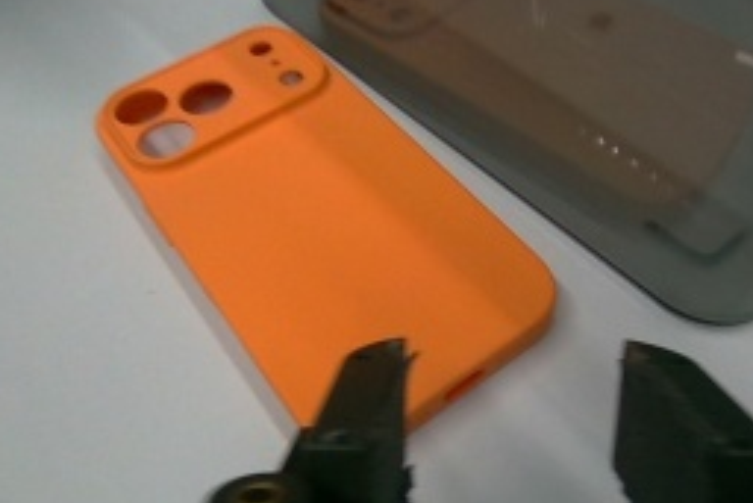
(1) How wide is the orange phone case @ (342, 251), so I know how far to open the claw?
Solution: 7.2cm
